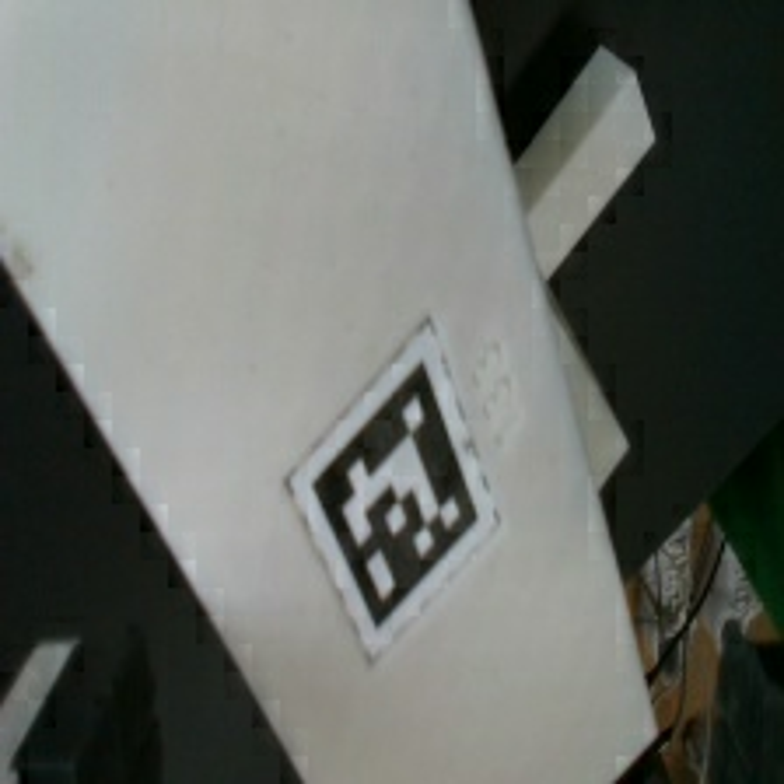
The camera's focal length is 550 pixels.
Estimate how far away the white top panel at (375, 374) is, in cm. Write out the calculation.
Physical size ≈ 6.4 cm
Edges: (108, 441), (556, 329)
Size in pixels = √((556 − 108)² + (441 − 329)²) = 462 px
Distance = focal length × physical size / size in pixels = 550 × 6.4 / 462 = 7.6 cm
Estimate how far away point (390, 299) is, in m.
0.077
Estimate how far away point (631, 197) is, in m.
0.267
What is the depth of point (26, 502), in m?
0.265
